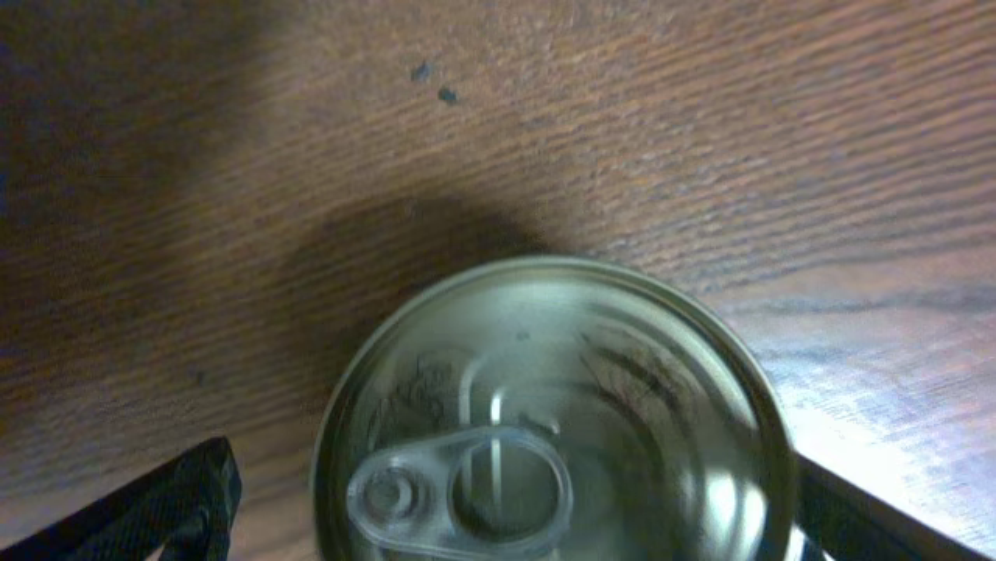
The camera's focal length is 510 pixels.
From the lens, the small metal can at (554, 427) is about 8 centimeters away.
The lateral move that lines the hand up with the small metal can at (554, 427) is 1 centimeter right.
